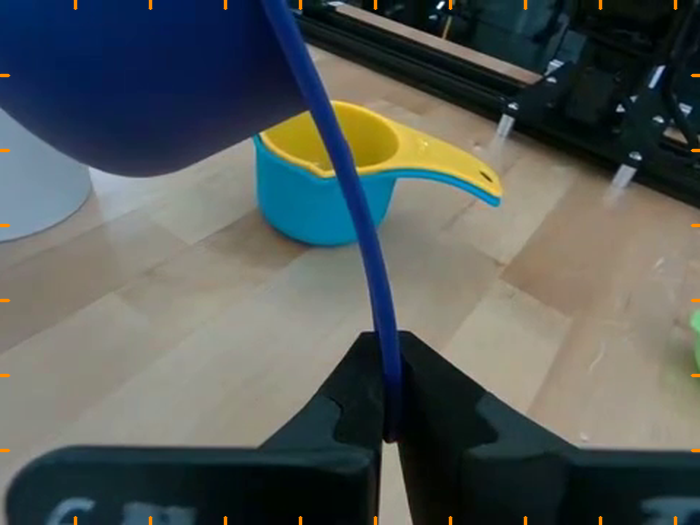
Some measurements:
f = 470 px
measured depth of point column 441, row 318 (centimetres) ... 25
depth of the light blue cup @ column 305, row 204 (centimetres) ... 25
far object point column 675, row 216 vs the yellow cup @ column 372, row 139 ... point column 675, row 216
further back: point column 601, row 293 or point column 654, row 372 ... point column 601, row 293
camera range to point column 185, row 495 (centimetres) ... 4
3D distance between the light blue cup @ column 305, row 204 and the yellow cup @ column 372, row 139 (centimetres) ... 7
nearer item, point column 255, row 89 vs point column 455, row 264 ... point column 255, row 89
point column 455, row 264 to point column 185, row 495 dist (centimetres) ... 26
